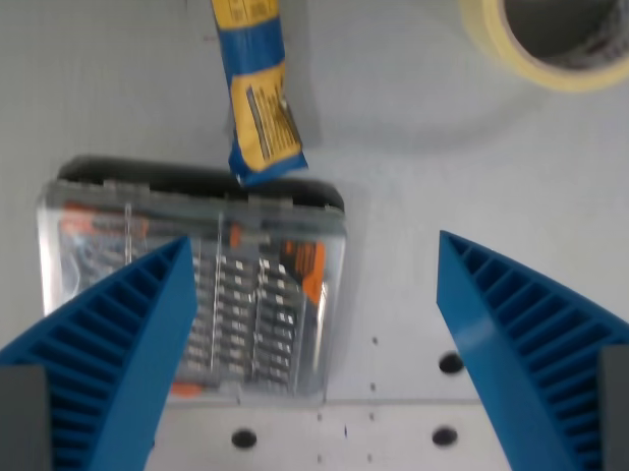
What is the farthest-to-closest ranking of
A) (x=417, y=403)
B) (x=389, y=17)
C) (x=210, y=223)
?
(x=417, y=403), (x=210, y=223), (x=389, y=17)

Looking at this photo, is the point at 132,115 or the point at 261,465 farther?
the point at 261,465

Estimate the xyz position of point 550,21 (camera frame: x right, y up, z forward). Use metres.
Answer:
(0.123, 0.112, 0.325)

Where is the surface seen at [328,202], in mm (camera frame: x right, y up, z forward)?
(8, 19, 363)

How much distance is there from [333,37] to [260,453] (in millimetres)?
283

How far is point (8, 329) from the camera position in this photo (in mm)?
391

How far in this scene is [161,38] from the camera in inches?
12.85

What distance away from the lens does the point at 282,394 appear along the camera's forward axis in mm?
388

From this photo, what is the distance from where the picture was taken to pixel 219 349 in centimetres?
37.6

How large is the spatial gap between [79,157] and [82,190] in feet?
0.074

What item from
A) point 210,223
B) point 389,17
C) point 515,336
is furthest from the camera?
point 210,223

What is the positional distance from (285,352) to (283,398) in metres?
0.035

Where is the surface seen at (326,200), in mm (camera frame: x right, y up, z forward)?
(7, 20, 362)

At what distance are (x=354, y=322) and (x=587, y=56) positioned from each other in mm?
202

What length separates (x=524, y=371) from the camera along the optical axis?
104 millimetres

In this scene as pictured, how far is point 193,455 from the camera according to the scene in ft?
1.419

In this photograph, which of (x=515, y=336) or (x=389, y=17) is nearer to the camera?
(x=515, y=336)

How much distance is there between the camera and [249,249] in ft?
1.154

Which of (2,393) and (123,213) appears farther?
(123,213)

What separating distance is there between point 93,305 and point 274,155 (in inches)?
8.40

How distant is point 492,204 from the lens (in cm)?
36.4

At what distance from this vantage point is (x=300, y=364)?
37.9cm

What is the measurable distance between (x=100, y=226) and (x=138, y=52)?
0.096 metres
